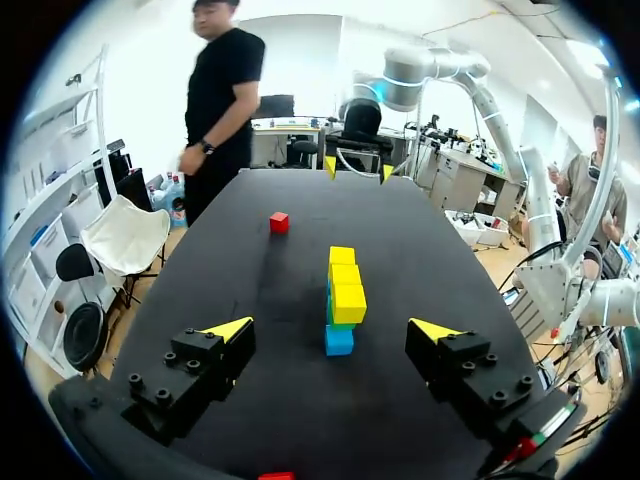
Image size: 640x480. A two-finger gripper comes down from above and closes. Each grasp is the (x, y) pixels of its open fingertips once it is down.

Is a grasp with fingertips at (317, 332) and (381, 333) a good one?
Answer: No

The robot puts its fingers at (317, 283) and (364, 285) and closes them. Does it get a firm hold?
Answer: Yes

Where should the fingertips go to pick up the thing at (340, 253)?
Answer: [[310, 291], [373, 288]]

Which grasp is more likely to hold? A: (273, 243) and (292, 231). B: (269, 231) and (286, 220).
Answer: B

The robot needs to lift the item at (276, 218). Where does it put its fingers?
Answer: [[268, 223], [291, 229]]

